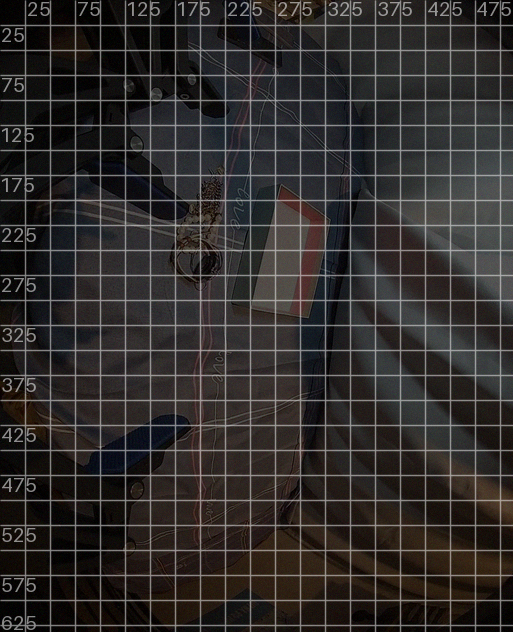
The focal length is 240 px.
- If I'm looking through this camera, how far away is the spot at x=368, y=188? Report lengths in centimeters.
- about 56.4 centimeters
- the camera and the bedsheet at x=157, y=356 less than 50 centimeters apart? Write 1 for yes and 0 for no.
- 1
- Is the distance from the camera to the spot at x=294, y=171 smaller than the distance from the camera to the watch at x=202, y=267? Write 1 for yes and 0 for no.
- 0
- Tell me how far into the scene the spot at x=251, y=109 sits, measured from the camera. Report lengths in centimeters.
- about 30.1 centimeters
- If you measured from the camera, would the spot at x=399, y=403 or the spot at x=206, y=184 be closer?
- the spot at x=206, y=184
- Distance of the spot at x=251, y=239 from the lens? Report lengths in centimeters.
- about 36.0 centimeters
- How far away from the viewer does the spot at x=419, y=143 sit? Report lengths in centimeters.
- about 35.6 centimeters
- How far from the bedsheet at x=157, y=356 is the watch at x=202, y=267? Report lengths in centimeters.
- about 13.4 centimeters
